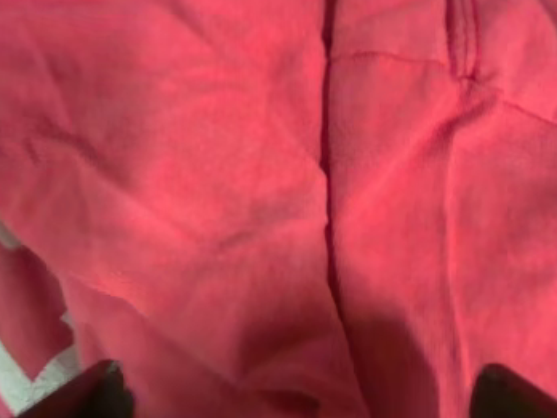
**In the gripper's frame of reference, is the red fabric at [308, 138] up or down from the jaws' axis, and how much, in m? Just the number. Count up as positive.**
0.031

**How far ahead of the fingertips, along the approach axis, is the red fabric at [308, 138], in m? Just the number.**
0.051

